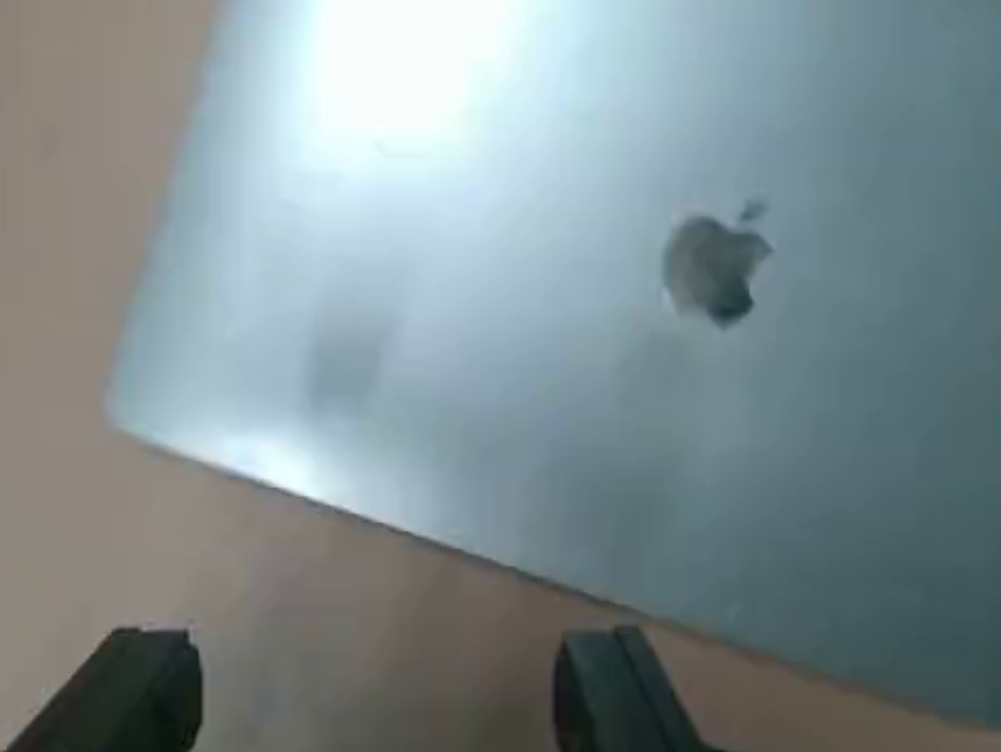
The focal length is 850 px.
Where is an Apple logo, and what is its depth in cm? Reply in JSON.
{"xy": [711, 259], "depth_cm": 24.6}
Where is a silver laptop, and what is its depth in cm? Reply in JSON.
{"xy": [641, 237], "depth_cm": 24.5}
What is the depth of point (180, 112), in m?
0.245
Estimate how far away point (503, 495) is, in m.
0.259
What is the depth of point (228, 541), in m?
0.266
